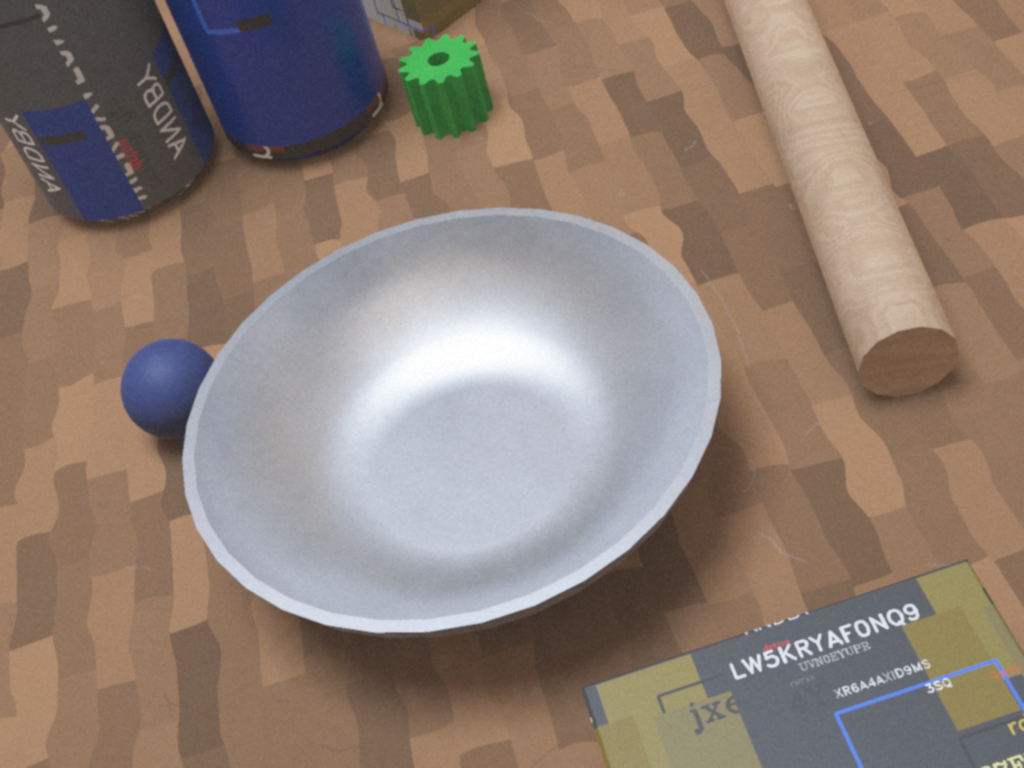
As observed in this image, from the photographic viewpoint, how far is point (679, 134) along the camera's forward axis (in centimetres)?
42.9

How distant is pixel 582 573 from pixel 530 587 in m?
0.031

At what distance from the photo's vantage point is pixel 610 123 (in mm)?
440

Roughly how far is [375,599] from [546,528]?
46 millimetres

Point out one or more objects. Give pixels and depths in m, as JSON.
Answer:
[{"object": "ball", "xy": [164, 385], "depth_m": 0.364}, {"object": "bowl", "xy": [452, 422], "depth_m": 0.362}]

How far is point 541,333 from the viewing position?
1.216ft

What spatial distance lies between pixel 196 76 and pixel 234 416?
8.16 inches

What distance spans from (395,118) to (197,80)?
9.2 centimetres

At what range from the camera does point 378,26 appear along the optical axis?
0.507 meters

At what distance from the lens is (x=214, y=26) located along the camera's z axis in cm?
41.6

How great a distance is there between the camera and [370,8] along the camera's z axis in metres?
0.505

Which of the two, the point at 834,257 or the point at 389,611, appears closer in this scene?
the point at 389,611

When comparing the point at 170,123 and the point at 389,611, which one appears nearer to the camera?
the point at 389,611

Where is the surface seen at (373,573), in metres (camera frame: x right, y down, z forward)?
(-0.034, 0.047, 0.331)

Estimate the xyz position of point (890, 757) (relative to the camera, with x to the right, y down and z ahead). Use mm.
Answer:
(70, 69, 248)

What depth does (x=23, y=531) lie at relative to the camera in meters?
0.373

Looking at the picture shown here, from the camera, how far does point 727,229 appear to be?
39.5cm

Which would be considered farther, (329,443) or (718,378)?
(329,443)
